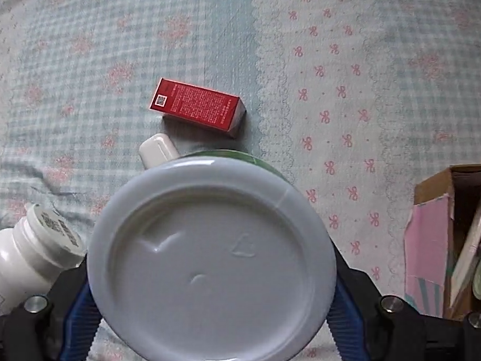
Prompt: Toward which side of the frame must the small red carton at (195, 104) be moved to get to the white bottle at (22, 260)? Say left or right.
Response: Left

Prompt: Against the small red carton at (195, 104), is the white bottle down or up in the picture?
Response: Down

Prompt: Does the small red carton at (195, 104) come in wider than 3 cm? True or false?
Response: True

Prompt: Tell me whether the white bottle has to head closer to the camera or farther from the camera to reach the small red carton at (195, 104).
Response: Farther

